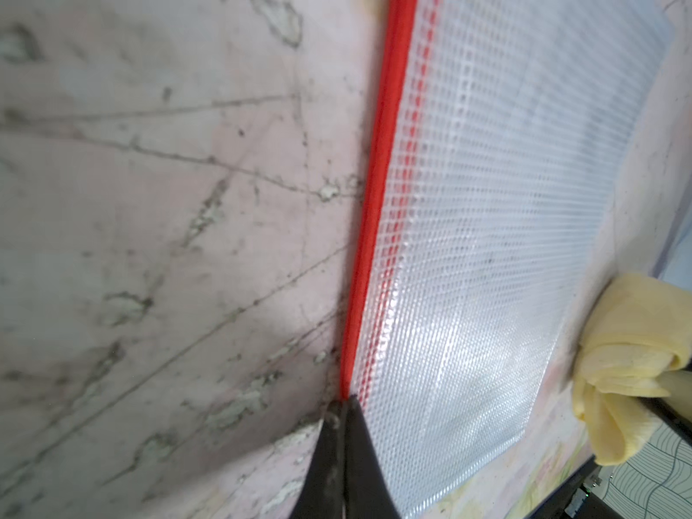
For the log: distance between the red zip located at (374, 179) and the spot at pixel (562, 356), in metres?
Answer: roughly 0.214 m
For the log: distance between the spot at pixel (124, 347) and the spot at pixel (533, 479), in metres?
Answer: roughly 0.358 m
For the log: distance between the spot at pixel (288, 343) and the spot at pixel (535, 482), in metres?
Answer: roughly 0.338 m
